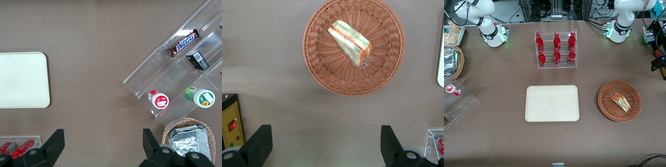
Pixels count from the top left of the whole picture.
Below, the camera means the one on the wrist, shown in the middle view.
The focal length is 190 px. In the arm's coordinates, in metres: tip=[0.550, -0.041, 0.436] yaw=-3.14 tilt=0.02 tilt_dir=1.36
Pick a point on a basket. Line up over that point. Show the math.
Basket: at (317, 61)
Spot straight below the gripper: (337, 60)
Error right in the image ≈ -0.062 m
Error up in the image ≈ -0.001 m
Image right, in the arm's axes = (cos(yaw), sin(yaw)) = (cos(-3.14), sin(-3.14)) = (-1.000, -0.002)
Image up, in the arm's axes = (-sin(yaw), cos(yaw)) = (0.002, -1.000)
Move = error right * image right + error up * image up = -0.062 * (-1.000, -0.002) + (-0.001) * (0.002, -1.000) = (0.062, 0.001) m
New position = tip + move = (0.550, -0.041) + (0.062, 0.001) = (0.612, -0.040) m
Length of the move = sqrt(0.062^2 + 0.001^2) = 0.062 m
Lined up before the move (within 0.02 m)? 0.062 >= 0.02, so no
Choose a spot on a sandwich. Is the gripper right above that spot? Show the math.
Sandwich: at (349, 42)
Spot straight below the gripper: (337, 60)
Error right in the image ≈ 0.034 m
Error up in the image ≈ 0.058 m
Image right, in the arm's axes = (cos(yaw), sin(yaw)) = (cos(-3.14), sin(-3.14)) = (-1.000, -0.002)
Image up, in the arm's axes = (-sin(yaw), cos(yaw)) = (0.002, -1.000)
Move = error right * image right + error up * image up = 0.034 * (-1.000, -0.002) + 0.058 * (0.002, -1.000) = (-0.034, -0.058) m
New position = tip + move = (0.550, -0.041) + (-0.034, -0.058) = (0.516, -0.099) m
Length of the move = sqrt((-0.034)^2 + (-0.058)^2) = 0.067 m
Lined up (within 0.02 m)? 0.067 >= 0.02, so no
